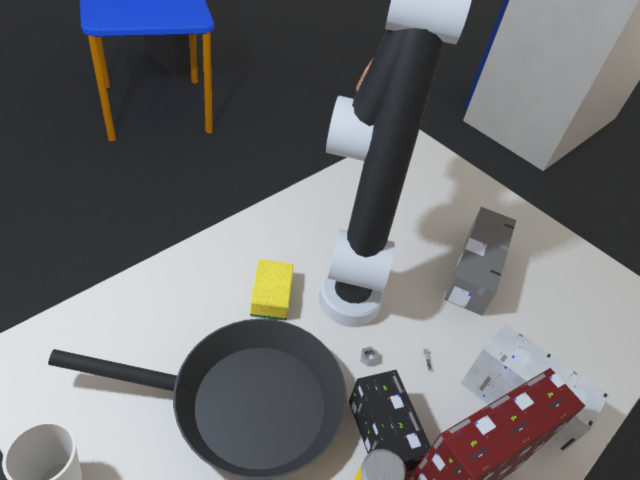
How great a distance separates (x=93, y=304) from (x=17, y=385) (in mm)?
158

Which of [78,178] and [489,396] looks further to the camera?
[78,178]

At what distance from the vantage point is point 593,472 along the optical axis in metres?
1.431

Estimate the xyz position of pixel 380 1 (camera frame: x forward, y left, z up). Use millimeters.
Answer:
(3322, -376, 1482)

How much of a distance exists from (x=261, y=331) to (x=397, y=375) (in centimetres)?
21.9

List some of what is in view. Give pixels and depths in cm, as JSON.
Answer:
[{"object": "sponge", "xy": [271, 290], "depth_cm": 87.1}, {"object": "nut", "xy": [370, 352], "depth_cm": 85.5}]

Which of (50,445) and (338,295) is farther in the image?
(338,295)

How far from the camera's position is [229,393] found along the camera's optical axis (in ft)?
2.555

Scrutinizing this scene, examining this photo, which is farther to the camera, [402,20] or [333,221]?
[333,221]

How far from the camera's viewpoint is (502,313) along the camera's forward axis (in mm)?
951

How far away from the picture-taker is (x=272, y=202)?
1.068 m

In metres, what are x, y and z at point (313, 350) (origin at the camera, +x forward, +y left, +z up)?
(0.816, 0.010, -0.169)

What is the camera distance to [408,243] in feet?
3.409

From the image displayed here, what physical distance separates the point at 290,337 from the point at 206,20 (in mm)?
1465

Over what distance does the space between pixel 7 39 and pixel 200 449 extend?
99.47 inches

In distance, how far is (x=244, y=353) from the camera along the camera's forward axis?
2.711ft

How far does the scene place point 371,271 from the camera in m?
0.808

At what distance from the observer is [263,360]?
82.2cm
